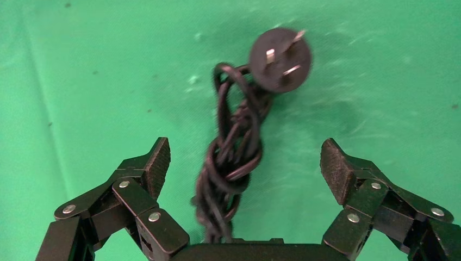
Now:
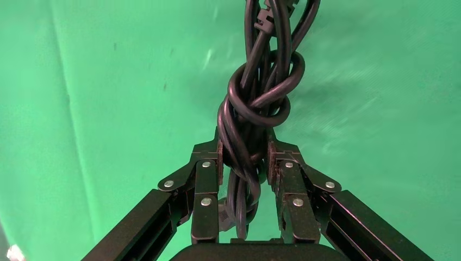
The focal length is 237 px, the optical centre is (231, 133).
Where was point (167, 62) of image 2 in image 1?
[150, 88]
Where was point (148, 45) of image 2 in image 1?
[129, 70]
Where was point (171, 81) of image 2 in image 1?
[155, 106]
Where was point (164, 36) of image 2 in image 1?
[146, 60]
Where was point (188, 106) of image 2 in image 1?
[173, 132]
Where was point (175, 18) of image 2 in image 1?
[156, 42]
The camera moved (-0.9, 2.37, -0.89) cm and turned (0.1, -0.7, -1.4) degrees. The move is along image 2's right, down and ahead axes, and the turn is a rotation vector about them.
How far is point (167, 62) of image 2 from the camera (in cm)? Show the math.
Same point in image 1: (150, 88)
Lens distortion: small
Without the rotation = (150, 88) rotated by (-0.1, 0.7, 1.4) degrees = (154, 87)
Shift in y = 87 - 62 = 25 px
Pixels from centre = 87 - 133 = -46 px
Depth = (focal length * move down - pixels from centre * move ahead) / shift = (237 * 2.37 - (-46) * (-0.89)) / 25 = (561.69 - 40.94) / 25 = 520.75 / 25 = 20.8 cm
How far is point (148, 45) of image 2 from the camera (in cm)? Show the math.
Same point in image 1: (129, 70)
Lens distortion: small
Without the rotation = (129, 70) rotated by (-0.1, 0.7, 1.4) degrees = (134, 68)
Shift in y = 68 - 45 = 23 px
Pixels from centre = 68 - 133 = -65 px
Depth = (focal length * move down - pixels from centre * move ahead) / shift = (237 * 2.37 - (-65) * (-0.89)) / 23 = (561.69 - 57.85) / 23 = 503.84 / 23 = 21.9 cm
